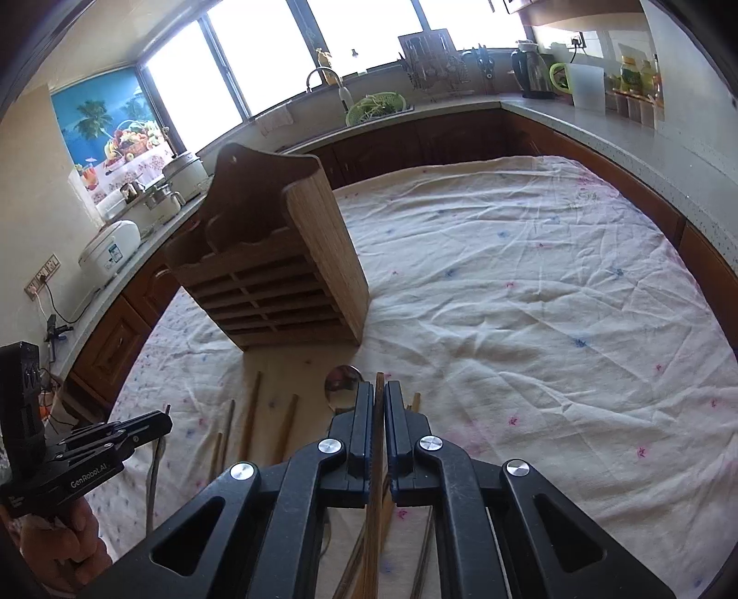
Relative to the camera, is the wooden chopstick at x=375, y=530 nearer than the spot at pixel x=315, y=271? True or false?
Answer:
True.
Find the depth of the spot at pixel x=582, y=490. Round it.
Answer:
The spot at pixel x=582, y=490 sits about 11 centimeters away.
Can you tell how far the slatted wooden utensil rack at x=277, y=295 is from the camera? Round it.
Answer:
Close to 21 centimeters.
